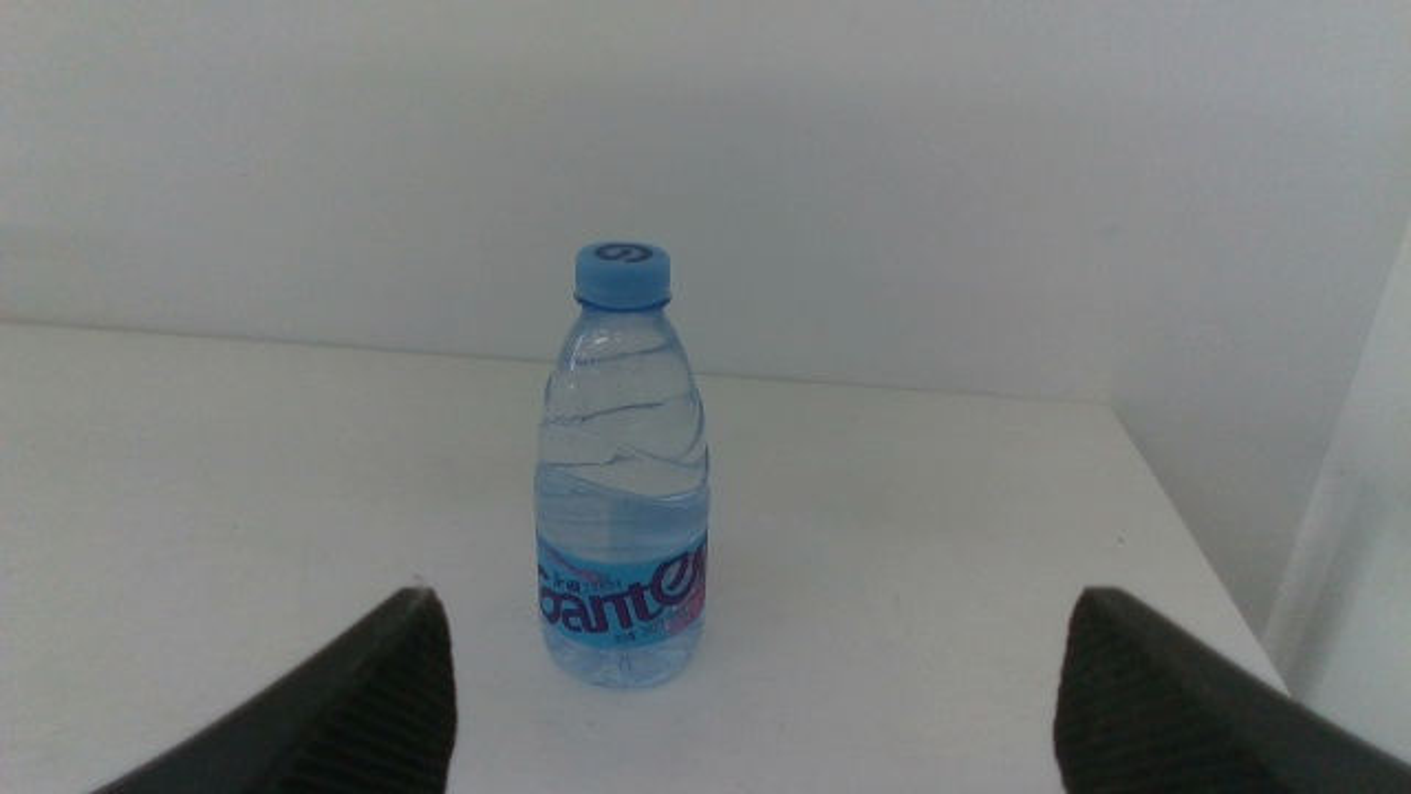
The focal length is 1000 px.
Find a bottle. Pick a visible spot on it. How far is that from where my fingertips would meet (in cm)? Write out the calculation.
Where the fingertips would meet: pixel (761, 661), depth ≈ 11.9 cm
Bottle: pixel (625, 455), depth ≈ 33.4 cm
Ahead = object depth − fingertip depth = 33.4 − 11.9 = 21.5 cm
Right of the fingertips ≈ -3.4 cm
Down from the fingertips ≈ -1.1 cm
Total distance = √(ahead² + right² + down²) = √(21.5² + (-3.4)² + (-1.1)²) = 21.8 cm
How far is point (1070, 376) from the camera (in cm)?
63.2
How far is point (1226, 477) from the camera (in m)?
0.649
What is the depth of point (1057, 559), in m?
0.480
